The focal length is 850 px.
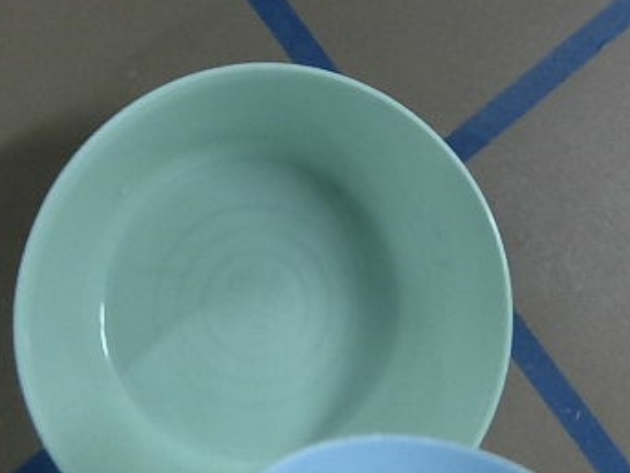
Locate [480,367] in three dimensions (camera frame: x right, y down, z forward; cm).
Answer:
(4.1, 3.3, 21.3)

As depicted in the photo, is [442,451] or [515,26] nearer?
[442,451]

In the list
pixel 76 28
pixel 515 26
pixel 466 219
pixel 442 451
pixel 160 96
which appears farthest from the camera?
pixel 515 26

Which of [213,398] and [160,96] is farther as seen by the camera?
[213,398]

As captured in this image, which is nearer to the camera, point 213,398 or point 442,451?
point 442,451

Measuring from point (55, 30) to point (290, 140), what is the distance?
73 mm

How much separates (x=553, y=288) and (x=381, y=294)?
57mm

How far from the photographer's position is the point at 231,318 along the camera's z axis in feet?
0.762

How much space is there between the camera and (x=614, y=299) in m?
0.260

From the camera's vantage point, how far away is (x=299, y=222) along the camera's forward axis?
0.776 feet

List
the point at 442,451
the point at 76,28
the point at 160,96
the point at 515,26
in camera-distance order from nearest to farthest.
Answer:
the point at 442,451 < the point at 160,96 < the point at 76,28 < the point at 515,26

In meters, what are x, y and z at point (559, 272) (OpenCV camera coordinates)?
(0.074, 0.011, 0.257)

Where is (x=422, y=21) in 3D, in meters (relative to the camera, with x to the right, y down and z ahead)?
(0.032, -0.065, 0.251)

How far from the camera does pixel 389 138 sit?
0.695ft

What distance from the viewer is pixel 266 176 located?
0.232 metres

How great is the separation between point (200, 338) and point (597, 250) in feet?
0.406

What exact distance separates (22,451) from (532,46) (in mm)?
187

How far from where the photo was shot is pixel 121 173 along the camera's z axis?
0.208 meters

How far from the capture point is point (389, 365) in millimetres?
235

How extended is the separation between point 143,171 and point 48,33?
0.052 m

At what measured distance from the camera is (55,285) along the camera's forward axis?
0.204 meters

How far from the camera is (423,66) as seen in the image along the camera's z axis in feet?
0.823

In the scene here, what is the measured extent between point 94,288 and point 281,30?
0.090 meters
